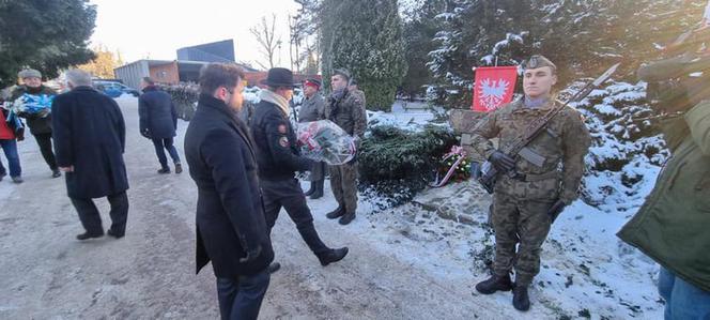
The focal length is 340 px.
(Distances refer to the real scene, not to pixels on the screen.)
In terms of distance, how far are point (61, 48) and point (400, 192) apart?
17070 mm

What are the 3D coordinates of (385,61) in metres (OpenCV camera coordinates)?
(1.05, -3.40, 11.63)

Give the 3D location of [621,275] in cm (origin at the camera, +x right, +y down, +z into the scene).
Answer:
(241, 104, 304)

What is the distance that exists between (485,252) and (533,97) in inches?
66.5

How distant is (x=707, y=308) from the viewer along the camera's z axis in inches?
57.7

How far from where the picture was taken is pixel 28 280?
10.1 ft

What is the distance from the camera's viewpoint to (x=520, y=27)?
504cm

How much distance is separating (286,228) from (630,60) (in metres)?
5.18

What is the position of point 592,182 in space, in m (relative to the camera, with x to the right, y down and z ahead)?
(3.00, 0.28, 4.24)

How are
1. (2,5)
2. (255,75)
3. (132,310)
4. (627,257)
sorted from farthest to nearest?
1. (255,75)
2. (2,5)
3. (627,257)
4. (132,310)

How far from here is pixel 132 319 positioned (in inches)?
102

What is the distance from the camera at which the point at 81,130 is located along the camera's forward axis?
3.50m

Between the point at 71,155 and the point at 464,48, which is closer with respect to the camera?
the point at 71,155

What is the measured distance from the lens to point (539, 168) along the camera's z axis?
245cm

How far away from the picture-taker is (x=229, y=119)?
1.89m

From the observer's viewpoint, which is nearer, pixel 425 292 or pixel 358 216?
pixel 425 292

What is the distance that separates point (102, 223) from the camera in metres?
3.96

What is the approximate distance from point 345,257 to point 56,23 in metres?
16.2

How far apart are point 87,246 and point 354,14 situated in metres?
10.0

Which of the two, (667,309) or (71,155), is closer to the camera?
(667,309)

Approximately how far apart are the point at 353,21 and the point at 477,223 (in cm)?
929

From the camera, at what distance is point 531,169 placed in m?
2.47

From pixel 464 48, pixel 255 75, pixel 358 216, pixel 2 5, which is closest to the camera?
pixel 358 216
